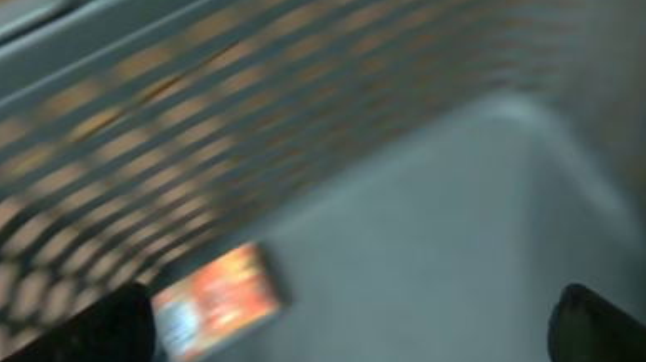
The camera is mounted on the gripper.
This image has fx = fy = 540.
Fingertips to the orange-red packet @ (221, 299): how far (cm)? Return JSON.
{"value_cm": 30.1}
